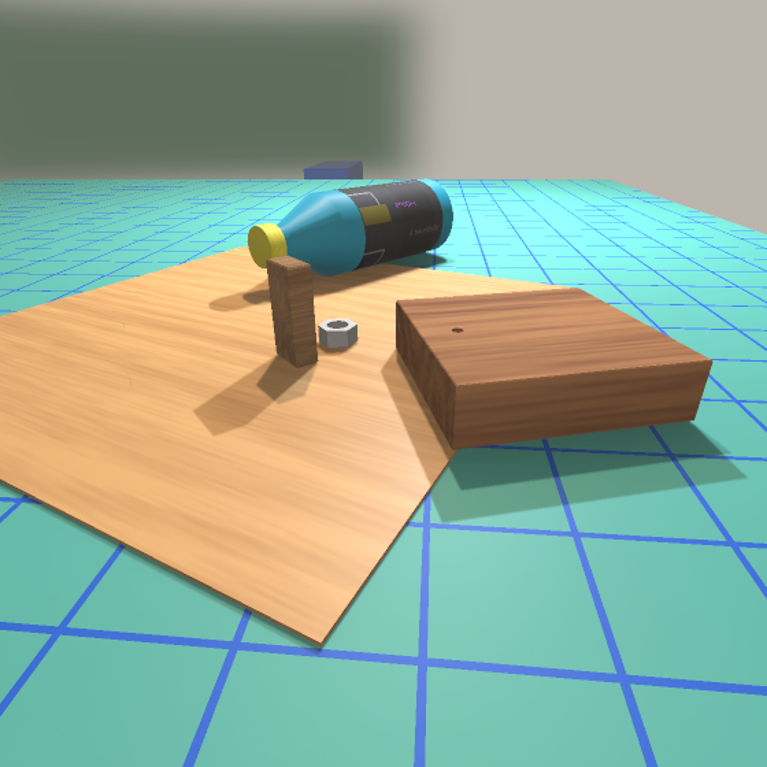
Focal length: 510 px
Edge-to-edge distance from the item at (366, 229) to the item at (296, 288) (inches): 4
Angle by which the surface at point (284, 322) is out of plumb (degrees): 0
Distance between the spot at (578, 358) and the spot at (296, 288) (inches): 5
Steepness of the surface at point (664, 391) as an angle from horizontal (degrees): 90
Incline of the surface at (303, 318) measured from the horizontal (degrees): 90
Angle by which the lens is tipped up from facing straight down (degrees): 63
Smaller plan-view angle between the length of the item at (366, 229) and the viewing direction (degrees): 45
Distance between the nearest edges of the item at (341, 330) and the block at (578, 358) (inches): 1
